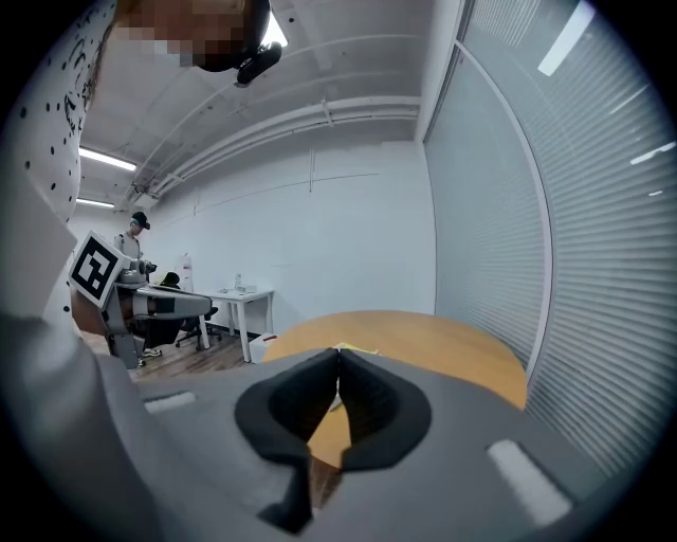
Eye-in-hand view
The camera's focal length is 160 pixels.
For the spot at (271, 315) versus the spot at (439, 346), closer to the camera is the spot at (439, 346).
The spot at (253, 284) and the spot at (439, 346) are 229 centimeters apart.
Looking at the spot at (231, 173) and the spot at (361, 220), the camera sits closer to the spot at (361, 220).
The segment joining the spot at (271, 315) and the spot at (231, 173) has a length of 256 centimeters.
